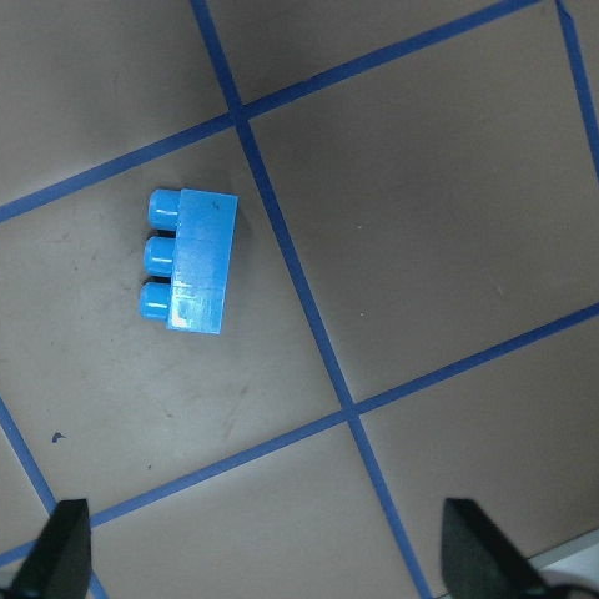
will need to grip the blue brick, how wide is it
Around 2.3 inches, I'd say.
Could you estimate how far the blue brick is from the camera?
About 15.7 inches from the camera.
I'd like the real length of the blue brick, please.
Around 3.8 inches long.
